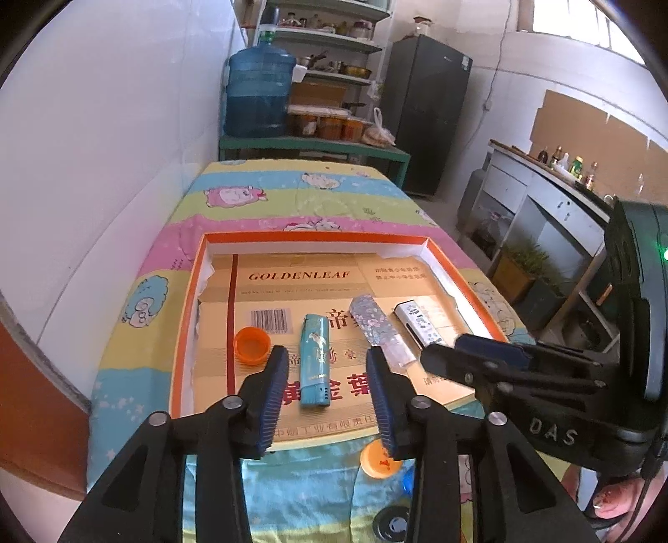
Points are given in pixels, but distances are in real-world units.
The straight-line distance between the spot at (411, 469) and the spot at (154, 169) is 46.3cm.
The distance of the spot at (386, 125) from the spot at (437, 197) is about 89.8cm.
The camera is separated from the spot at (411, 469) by 14.5cm.
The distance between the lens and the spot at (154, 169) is 28.8cm.
